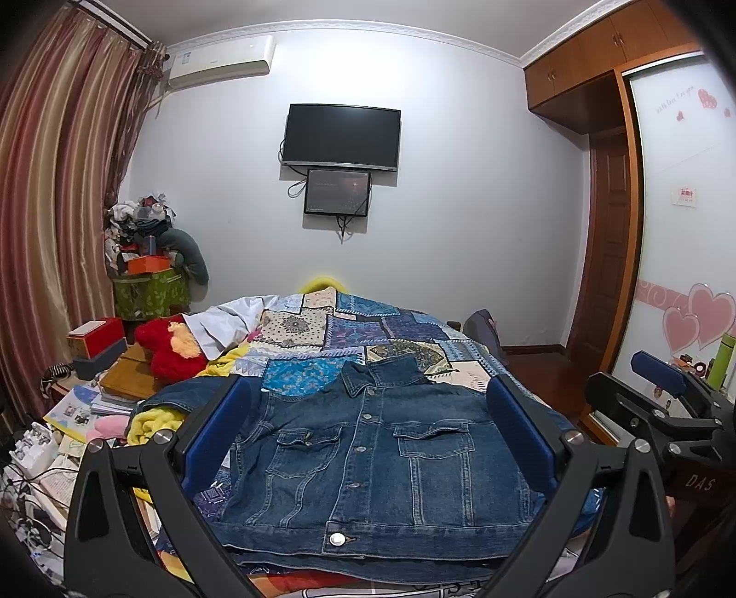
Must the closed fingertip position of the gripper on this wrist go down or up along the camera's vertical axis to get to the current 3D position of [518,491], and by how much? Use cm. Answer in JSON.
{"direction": "down", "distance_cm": 20.9}

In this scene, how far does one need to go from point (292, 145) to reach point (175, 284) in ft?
3.91

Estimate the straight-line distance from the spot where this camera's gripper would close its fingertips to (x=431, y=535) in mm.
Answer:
250

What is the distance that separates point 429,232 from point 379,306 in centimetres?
91.6

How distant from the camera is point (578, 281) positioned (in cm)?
202.9

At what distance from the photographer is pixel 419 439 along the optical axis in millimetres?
440

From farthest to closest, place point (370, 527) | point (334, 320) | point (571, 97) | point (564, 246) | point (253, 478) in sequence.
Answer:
point (564, 246)
point (571, 97)
point (334, 320)
point (253, 478)
point (370, 527)

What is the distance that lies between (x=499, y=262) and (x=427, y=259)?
0.59m

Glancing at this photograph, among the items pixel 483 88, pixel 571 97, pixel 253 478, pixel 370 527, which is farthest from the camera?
pixel 483 88

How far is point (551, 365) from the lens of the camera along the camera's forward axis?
6.362 ft

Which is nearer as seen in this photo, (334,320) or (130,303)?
(334,320)

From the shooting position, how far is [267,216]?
1761mm

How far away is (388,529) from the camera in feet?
0.76

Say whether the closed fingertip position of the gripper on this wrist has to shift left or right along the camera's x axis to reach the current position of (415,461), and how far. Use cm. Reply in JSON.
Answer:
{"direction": "right", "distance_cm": 6.6}

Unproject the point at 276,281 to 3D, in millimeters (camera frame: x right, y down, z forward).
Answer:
(-632, -98, 1875)

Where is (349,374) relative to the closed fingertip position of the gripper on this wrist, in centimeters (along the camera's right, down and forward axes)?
(-4.7, 15.4, 53.6)

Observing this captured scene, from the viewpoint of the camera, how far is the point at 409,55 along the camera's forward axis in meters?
1.52

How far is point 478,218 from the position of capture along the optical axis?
1.87 m

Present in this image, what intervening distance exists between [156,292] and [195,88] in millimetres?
1599

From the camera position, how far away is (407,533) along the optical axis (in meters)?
0.22

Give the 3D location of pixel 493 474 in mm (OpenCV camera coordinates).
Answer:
(166, 236, 294)

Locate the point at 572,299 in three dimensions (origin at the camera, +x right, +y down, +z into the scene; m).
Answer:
(1.853, 0.034, 2.090)

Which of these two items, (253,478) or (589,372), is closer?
(253,478)

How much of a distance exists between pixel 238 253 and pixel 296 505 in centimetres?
179.6

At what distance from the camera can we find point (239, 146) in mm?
1613

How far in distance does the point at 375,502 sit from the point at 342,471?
9.6cm

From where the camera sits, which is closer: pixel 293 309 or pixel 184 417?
pixel 184 417
